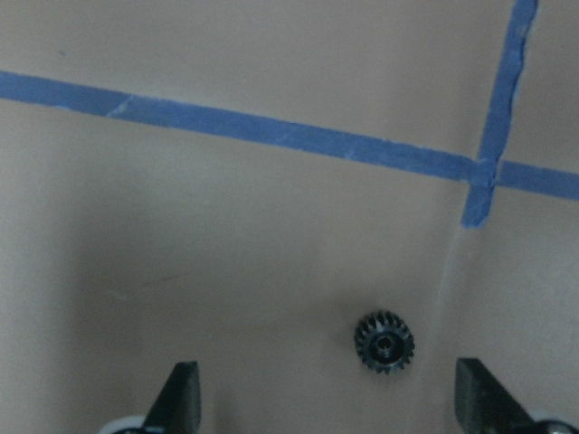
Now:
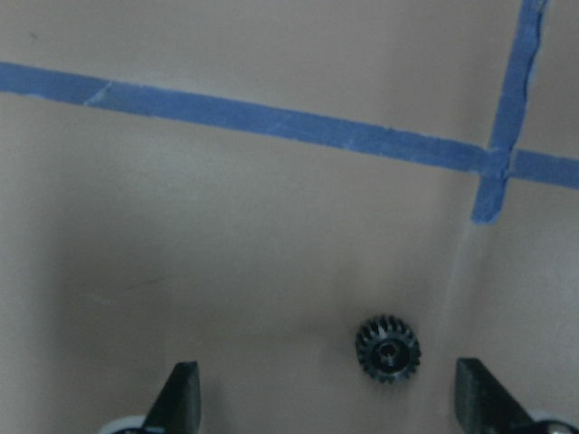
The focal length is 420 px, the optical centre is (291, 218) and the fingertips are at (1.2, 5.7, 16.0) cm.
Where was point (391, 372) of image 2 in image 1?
[387, 363]
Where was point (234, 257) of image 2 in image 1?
[243, 256]
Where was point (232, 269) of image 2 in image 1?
[241, 268]
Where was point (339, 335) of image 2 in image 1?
[339, 329]
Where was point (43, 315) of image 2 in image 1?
[64, 310]
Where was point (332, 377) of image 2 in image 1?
[332, 368]
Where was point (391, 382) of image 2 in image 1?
[387, 372]
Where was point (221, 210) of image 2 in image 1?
[231, 213]
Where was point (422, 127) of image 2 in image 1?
[417, 139]
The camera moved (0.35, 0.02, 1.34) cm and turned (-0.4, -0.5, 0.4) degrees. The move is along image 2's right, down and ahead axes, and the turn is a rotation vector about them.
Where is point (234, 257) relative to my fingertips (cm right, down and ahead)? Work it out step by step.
Match in image 1: (243, 256)
Lens distortion: small
With the camera's turn undone = (243, 256) rotated by (0.4, 0.5, -0.4) degrees = (247, 253)
Disparity in x = 247 - 234 = 13 px
Pixels from centre = 247 - 291 = -44 px
Depth = (focal length * move right - pixels from centre * move ahead) / disparity = (420 * 0.35 - (-44) * 1.34) / 13 = (147 - (-58.96)) / 13 = 205.96 / 13 = 15.8 cm
Right of the camera = (x - centre x) * depth / focal length = (234 - 291) * 15.8 / 420 = -2.1 cm
Down from the camera = (y - centre y) * depth / focal length = (257 - 218) * 15.8 / 420 = 1.5 cm
Offset = (right, down, depth) - fingertips = (-2.1, 1.5, 15.8) - (1.2, 5.7, 16.0) = (-3.3, -4.2, -0.2) cm
Between the fingers? no
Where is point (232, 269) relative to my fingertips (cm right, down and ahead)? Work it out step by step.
Match in image 1: (241, 268)
Lens distortion: small
With the camera's turn undone = (241, 268) rotated by (0.4, 0.5, -0.4) degrees = (245, 265)
Disparity in x = 245 - 232 = 13 px
Pixels from centre = 245 - 291 = -46 px
Depth = (focal length * move right - pixels from centre * move ahead) / disparity = (420 * 0.35 - (-46) * 1.34) / 13 = (147 - (-61.64)) / 13 = 208.64 / 13 = 16.0 cm
Right of the camera = (x - centre x) * depth / focal length = (232 - 291) * 16.0 / 420 = -2.2 cm
Down from the camera = (y - centre y) * depth / focal length = (269 - 218) * 16.0 / 420 = 1.9 cm
Offset = (right, down, depth) - fingertips = (-2.2, 1.9, 16.0) - (1.2, 5.7, 16.0) = (-3.4, -3.8, 0.0) cm
Between the fingers? no
